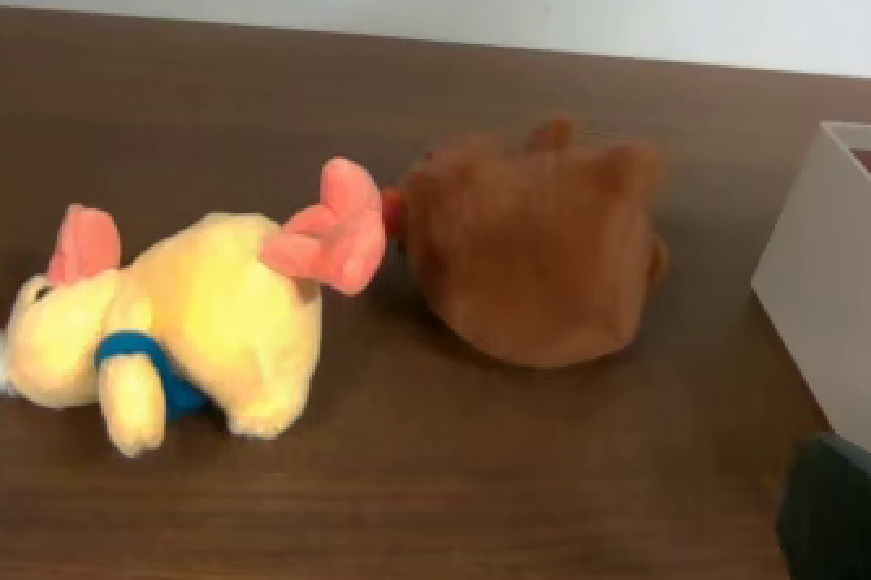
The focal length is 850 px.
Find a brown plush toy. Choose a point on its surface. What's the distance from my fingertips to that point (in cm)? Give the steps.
Where the fingertips would meet: pixel (381, 484), depth ≈ 9.5 cm
Brown plush toy: pixel (521, 219), depth ≈ 32.8 cm
Ahead = object depth − fingertip depth = 32.8 − 9.5 = 23.3 cm
Right of the fingertips ≈ 5.2 cm
Down from the fingertips ≈ -2.0 cm
Distance = √(ahead² + right² + down²) = √(23.3² + 5.2² + (-2.0)²) = 24.0 cm
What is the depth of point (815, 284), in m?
0.357
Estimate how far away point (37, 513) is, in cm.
27.5
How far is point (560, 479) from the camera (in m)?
0.307
